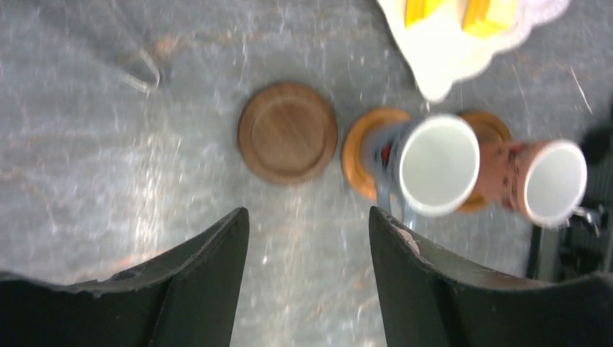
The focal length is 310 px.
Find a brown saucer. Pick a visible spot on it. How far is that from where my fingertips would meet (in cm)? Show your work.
Where the fingertips would meet: at (307, 213), depth ≈ 14.9 cm
Brown saucer: at (288, 130), depth ≈ 27.5 cm
Forward = object depth − fingertip depth = 27.5 − 14.9 = 12.6 cm
Right of the fingertips ≈ -1.8 cm
Down from the fingertips ≈ -5.8 cm
Distance = √(forward² + right² + down²) = √(12.6² + (-1.8)² + (-5.8)²) = 14.0 cm
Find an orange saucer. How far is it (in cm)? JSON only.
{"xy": [490, 129], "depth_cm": 32.9}
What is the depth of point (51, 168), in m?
0.233
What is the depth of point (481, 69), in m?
0.300
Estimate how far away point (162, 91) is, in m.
0.245
